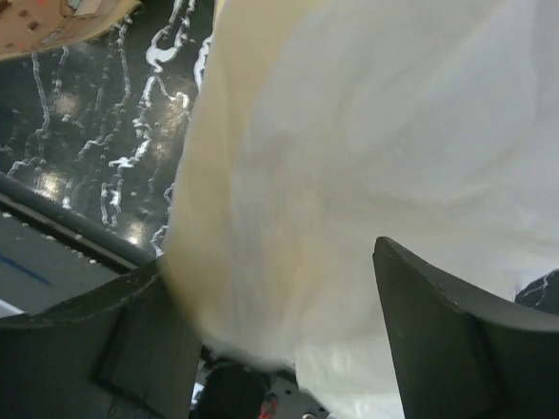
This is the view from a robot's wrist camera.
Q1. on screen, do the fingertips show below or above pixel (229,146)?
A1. below

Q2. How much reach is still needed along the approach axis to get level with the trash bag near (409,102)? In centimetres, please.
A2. 12.2cm

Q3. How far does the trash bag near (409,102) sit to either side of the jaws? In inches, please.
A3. right 3.0in

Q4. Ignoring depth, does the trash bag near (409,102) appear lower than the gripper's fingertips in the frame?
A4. no

